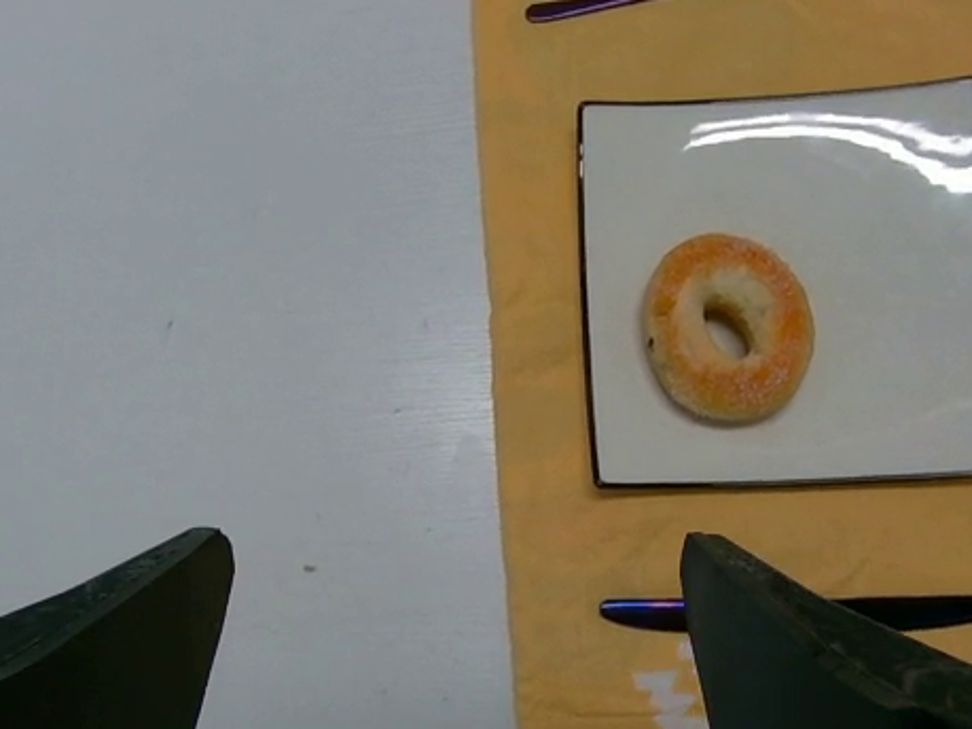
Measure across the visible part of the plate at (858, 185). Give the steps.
Physical size ≈ 21.4 cm
Edges: (781, 98), (806, 481)
Size in pixels = √((806 - 781)² + (481 - 98)²) = 384 px
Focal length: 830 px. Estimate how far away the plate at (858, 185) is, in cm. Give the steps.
Distance = focal length × physical size / size in pixels = 830 × 21.4 / 384 = 46.3 cm
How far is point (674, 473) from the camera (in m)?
0.44
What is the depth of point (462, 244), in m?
0.48
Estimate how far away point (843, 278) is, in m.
0.45
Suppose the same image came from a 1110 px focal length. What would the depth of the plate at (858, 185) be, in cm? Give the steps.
Distance = focal length × physical size / size in pixels = 1110 × 21.4 / 384 = 61.9 cm
